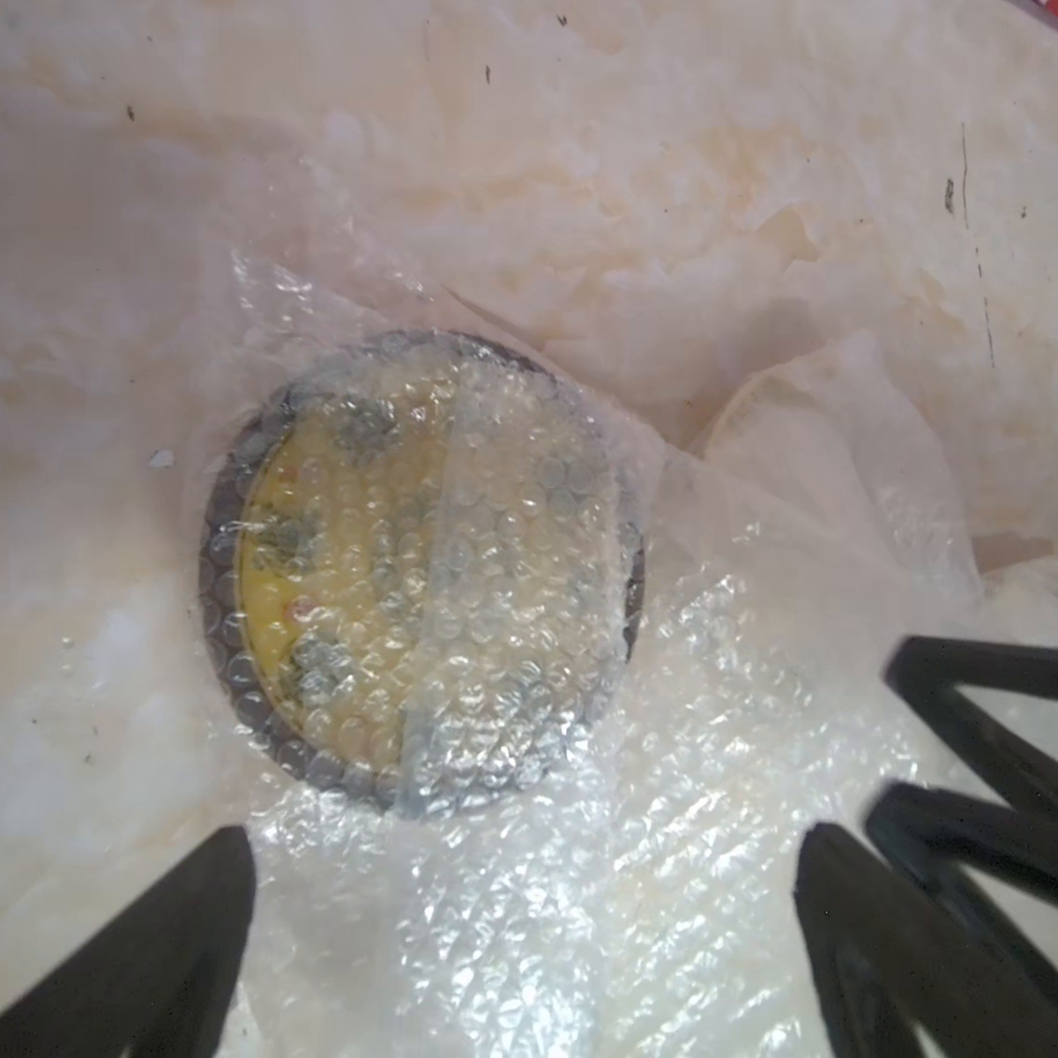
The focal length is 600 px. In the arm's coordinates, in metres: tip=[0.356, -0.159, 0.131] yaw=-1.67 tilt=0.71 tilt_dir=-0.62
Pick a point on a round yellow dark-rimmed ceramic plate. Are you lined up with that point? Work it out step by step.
Round yellow dark-rimmed ceramic plate: at (328, 548)
Spot straight below the gripper: (384, 725)
Gap right in the picture ~ -0.022 m
Gap up in the picture ~ 0.056 m
Picture right, in the arm's axes = (cos(yaw), sin(yaw)) = (cos(-1.67), sin(-1.67)) = (-0.099, -0.995)
Picture up, in the arm's axes = (-sin(yaw), cos(yaw)) = (0.995, -0.099)
Move = gap right * picture right + gap up * picture up = -0.022 * (-0.099, -0.995) + 0.056 * (0.995, -0.099) = (0.058, 0.016) m
New position = tip + move = (0.356, -0.159) + (0.058, 0.016) = (0.414, -0.143) m
Length of the move = sqrt(0.058**2 + 0.016**2) = 0.060 m
Lined up (within 0.02 m)? 0.060 >= 0.02, so no
